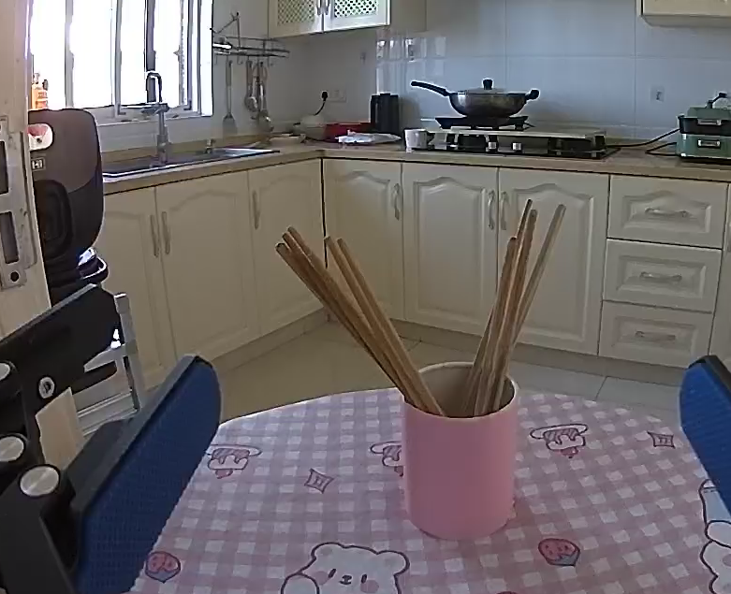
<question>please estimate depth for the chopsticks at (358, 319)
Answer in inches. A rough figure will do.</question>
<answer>14 inches</answer>
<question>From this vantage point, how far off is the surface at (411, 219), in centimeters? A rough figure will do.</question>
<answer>224 centimeters</answer>
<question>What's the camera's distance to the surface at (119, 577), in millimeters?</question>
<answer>78 millimeters</answer>
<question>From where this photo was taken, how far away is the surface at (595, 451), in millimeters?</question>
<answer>468 millimeters</answer>
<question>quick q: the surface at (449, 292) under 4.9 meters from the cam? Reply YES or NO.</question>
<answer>YES</answer>
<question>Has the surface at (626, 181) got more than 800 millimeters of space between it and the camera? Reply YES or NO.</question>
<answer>YES</answer>
